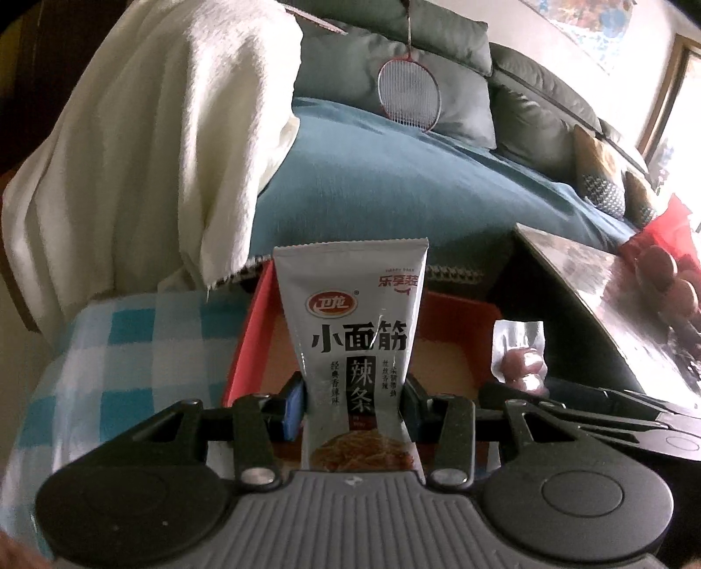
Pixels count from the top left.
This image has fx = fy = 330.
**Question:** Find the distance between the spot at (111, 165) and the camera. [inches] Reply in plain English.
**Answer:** As far as I can tell, the spot at (111, 165) is 9.3 inches from the camera.

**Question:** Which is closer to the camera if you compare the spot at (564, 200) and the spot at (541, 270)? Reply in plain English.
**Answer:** Measured from the camera, the closer of the spot at (564, 200) and the spot at (541, 270) is the spot at (541, 270).

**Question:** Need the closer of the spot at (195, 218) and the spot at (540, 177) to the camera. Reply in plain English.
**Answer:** Between the spot at (195, 218) and the spot at (540, 177), the one more in the foreground is the spot at (195, 218).

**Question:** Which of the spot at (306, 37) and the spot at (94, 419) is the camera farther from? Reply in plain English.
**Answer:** In this photo, of the spot at (306, 37) and the spot at (94, 419), the more distant one is the spot at (306, 37).

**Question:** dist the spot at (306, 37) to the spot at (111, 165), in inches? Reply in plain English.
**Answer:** The distance separating the spot at (306, 37) and the spot at (111, 165) is roughly 25.7 inches.

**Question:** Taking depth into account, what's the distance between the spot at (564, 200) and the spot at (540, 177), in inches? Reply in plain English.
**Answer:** The real-world distance between the spot at (564, 200) and the spot at (540, 177) is approximately 16.3 inches.

